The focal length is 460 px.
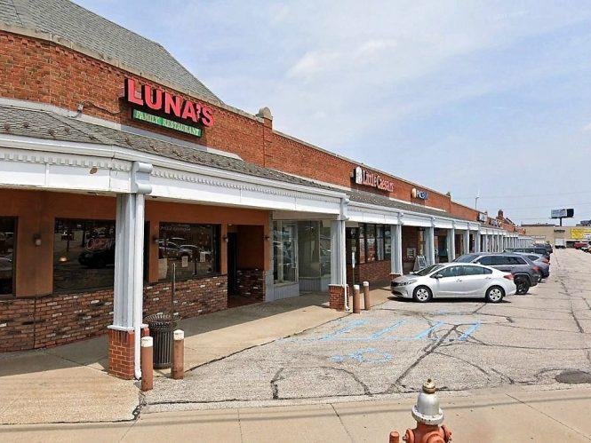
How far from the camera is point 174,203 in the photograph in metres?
11.4

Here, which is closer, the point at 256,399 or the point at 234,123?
the point at 256,399

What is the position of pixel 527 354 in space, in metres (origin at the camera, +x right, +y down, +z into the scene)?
(4.43, 2.55, 8.85)

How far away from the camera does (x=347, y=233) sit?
2049cm

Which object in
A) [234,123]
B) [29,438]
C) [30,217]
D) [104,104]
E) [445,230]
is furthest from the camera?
[445,230]

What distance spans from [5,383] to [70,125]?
168 inches

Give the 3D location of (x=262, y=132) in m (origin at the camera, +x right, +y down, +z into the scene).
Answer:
(-1.15, -3.08, 15.78)

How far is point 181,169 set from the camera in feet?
25.9

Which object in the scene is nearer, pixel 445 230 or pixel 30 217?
pixel 30 217

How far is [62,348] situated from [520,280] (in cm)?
1707

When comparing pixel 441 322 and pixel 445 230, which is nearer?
pixel 441 322

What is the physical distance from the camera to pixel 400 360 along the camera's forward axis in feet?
27.4

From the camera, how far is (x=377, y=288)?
20024 millimetres

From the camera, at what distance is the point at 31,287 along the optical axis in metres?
8.45

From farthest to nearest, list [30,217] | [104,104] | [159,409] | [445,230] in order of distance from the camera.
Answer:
[445,230]
[104,104]
[30,217]
[159,409]

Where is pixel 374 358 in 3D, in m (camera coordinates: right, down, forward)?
(1.46, 2.54, 8.51)

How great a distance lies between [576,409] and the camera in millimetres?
6085

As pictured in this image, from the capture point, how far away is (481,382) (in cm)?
720

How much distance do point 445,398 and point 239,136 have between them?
410 inches

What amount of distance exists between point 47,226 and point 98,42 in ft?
23.2

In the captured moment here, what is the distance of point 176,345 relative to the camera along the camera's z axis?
709 centimetres

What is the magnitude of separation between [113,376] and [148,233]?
4.31 meters

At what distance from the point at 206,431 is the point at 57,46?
8.19 metres
